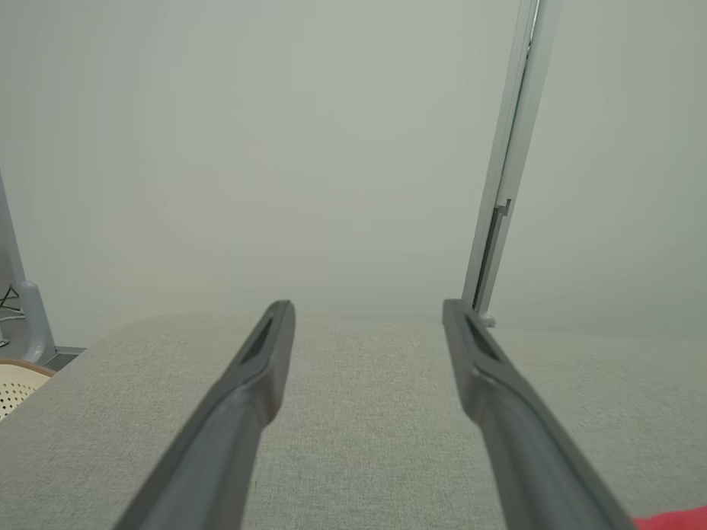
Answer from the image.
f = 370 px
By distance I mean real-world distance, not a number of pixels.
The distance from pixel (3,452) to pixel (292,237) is 57.9 cm.
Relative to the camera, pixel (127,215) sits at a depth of 80.5 cm.
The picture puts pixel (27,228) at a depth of 82.7 cm.
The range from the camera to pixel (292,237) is 80.8 cm.
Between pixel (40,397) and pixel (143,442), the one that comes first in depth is pixel (143,442).
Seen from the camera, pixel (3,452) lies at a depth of 28.8 cm.
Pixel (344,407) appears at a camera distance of 33.5 cm.
